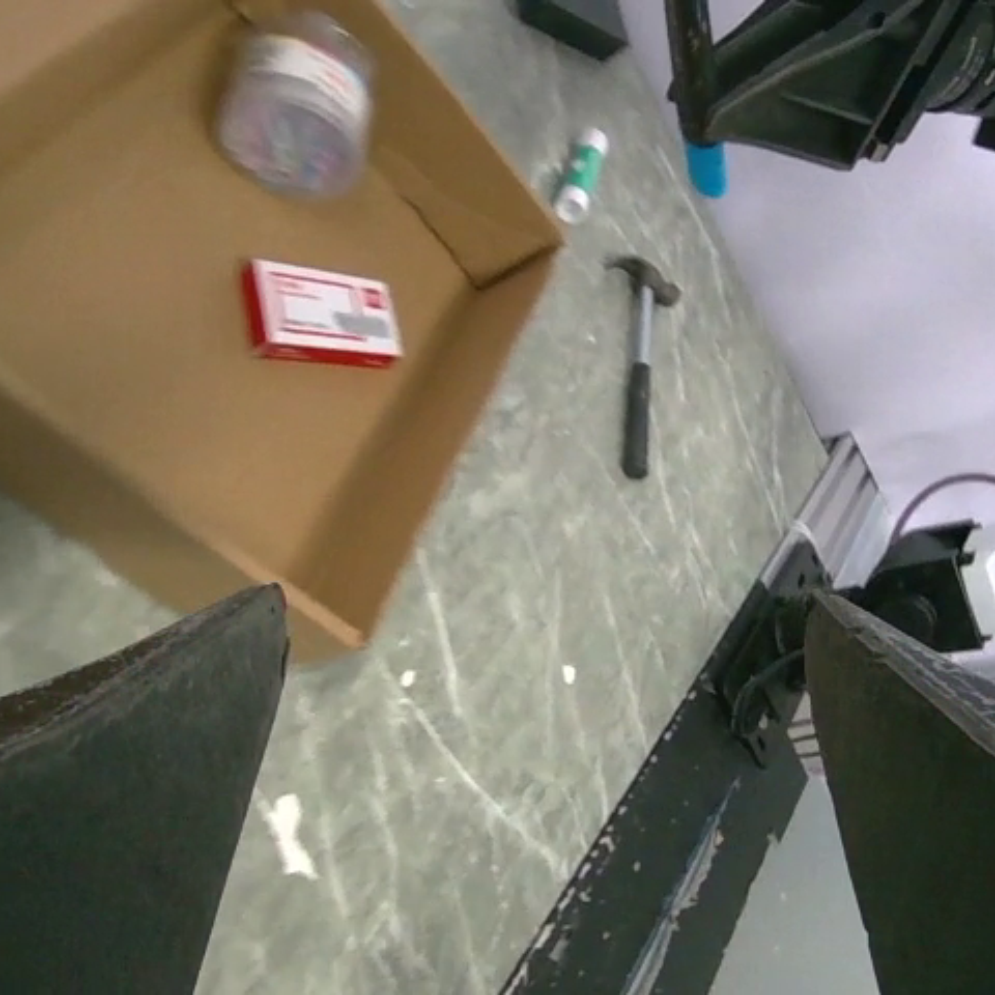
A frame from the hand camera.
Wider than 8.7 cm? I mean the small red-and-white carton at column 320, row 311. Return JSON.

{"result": false}

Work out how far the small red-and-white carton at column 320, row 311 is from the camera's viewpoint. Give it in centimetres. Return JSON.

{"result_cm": 38.7}

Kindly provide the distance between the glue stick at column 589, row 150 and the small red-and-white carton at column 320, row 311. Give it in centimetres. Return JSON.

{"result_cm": 28.7}

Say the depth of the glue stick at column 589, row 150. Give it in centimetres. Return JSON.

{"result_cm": 59.8}

